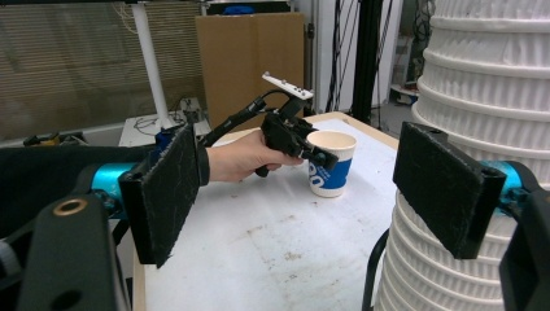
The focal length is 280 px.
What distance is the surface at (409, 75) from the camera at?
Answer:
Close to 10.3 feet.
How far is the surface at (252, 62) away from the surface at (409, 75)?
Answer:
approx 6.7 feet
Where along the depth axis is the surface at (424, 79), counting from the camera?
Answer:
Its depth is about 0.5 feet.
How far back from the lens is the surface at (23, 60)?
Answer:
The surface at (23, 60) sits about 6.7 feet away.
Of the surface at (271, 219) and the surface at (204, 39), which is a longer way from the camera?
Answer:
I'd go with the surface at (204, 39).
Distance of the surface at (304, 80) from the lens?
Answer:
It's about 7.5 feet away.
